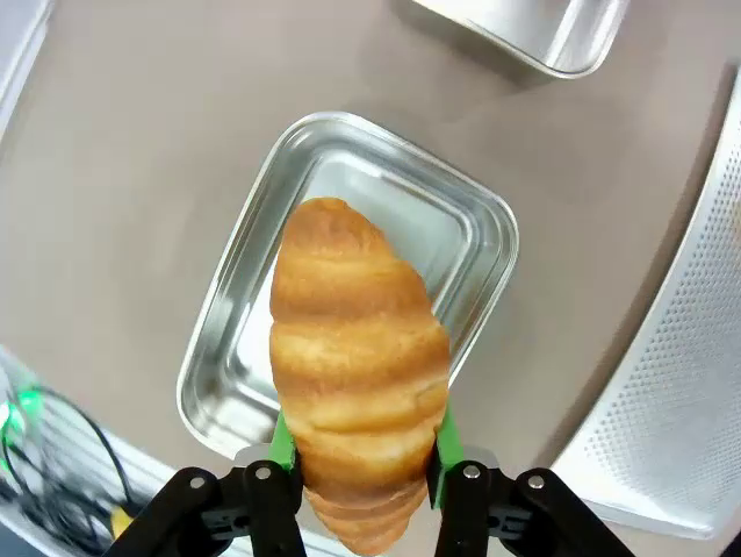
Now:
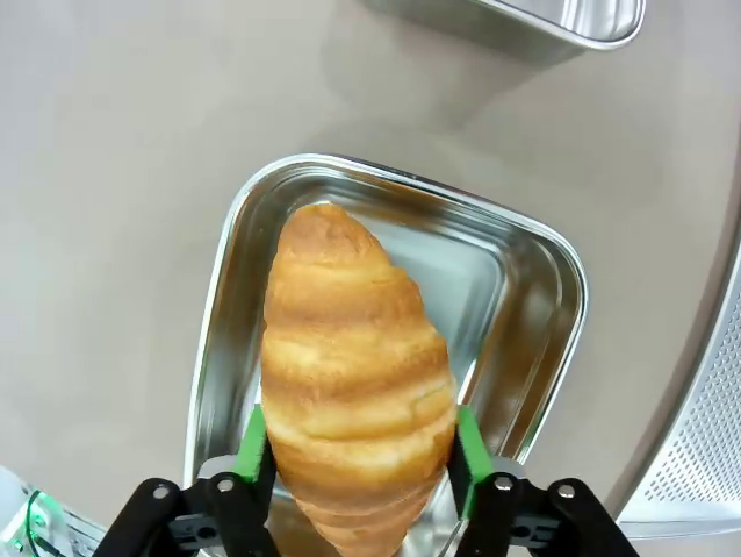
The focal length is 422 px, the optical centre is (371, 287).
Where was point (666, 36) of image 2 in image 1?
[641, 78]
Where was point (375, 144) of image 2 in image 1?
[386, 121]
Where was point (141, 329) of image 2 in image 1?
[167, 233]
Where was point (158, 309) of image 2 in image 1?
[186, 219]
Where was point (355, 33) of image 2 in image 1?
[388, 35]
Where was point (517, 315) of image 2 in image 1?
[472, 270]
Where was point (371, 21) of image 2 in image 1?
[401, 28]
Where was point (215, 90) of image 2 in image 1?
[271, 56]
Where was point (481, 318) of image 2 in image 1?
[444, 269]
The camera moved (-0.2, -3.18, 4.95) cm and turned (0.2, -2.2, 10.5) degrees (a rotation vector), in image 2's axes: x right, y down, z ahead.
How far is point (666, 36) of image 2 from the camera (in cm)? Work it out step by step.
Same point in image 1: (641, 78)
Lens distortion: too large to triangulate
Depth by eye ~ 15.8 cm
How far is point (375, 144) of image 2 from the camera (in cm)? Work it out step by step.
Same point in image 1: (386, 121)
Lens distortion: too large to triangulate
Depth by eye ~ 17.6 cm
